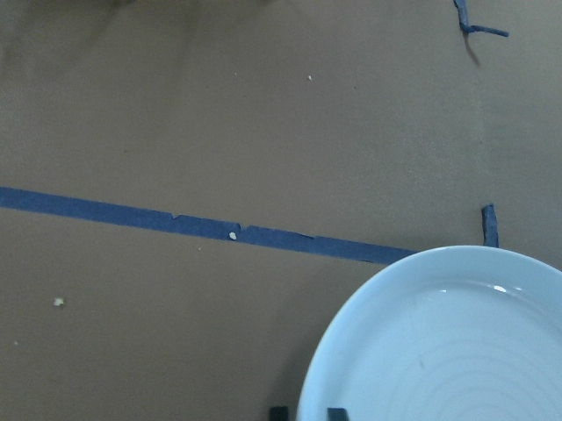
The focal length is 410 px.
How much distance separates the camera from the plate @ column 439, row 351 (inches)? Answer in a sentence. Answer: The distance from the camera to the plate @ column 439, row 351 is 8.0 inches.
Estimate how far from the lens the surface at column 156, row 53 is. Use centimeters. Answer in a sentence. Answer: The surface at column 156, row 53 lies at roughly 24.4 centimeters from the camera.
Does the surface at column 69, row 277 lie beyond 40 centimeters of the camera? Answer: No
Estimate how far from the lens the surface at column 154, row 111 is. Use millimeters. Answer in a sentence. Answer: The depth of the surface at column 154, row 111 is 228 millimeters.
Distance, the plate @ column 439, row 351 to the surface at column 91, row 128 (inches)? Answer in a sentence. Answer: The real-world distance between the plate @ column 439, row 351 and the surface at column 91, row 128 is approximately 8.4 inches.
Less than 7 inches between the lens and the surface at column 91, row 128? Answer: No
